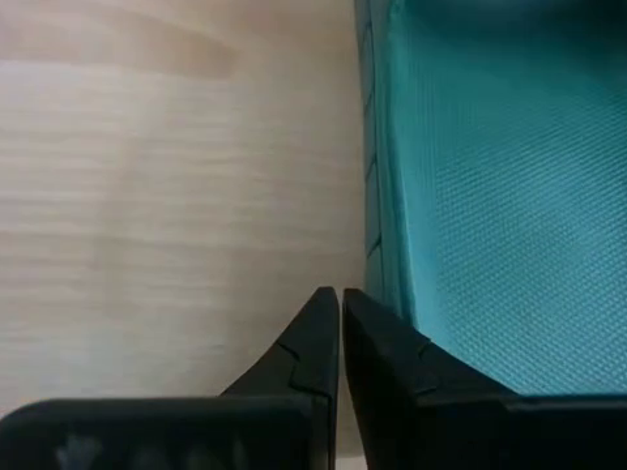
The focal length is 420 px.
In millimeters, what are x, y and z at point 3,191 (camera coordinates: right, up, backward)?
(-84, 12, -114)

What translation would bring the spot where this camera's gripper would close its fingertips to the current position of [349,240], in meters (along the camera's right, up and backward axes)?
(0.002, 0.016, -0.021)

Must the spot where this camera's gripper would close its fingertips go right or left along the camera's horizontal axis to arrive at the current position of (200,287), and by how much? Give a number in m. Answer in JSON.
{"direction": "left", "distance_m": 0.040}

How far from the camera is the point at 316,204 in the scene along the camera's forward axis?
0.133m

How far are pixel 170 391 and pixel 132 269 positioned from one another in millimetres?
33

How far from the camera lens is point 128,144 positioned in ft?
0.414

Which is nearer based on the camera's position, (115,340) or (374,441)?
(374,441)

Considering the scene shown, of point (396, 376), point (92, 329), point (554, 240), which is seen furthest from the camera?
point (554, 240)

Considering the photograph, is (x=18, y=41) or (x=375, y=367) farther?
(x=18, y=41)

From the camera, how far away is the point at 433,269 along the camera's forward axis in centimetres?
11.8

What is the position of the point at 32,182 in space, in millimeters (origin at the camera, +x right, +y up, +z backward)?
(-78, 15, -116)

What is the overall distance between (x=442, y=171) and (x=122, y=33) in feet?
0.372

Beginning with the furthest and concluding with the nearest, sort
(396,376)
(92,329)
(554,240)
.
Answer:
(554,240) → (92,329) → (396,376)

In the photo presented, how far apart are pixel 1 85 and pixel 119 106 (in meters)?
0.034

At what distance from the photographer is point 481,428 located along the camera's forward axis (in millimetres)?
43

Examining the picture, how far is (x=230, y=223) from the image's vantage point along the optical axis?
124mm

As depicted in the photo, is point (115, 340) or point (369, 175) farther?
point (369, 175)

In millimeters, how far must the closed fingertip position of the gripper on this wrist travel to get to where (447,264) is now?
31

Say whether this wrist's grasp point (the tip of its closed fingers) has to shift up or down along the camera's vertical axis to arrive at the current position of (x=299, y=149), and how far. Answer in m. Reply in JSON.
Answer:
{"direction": "up", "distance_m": 0.045}

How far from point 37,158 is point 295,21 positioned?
9.9 cm

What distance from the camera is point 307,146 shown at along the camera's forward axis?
139 mm

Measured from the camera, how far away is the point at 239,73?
143 millimetres

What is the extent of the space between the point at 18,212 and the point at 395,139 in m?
0.106

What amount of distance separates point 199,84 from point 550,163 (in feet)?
0.381

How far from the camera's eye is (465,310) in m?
0.116

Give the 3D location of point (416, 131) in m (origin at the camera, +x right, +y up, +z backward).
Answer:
(0.031, 0.032, -0.129)

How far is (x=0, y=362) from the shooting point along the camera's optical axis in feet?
0.326
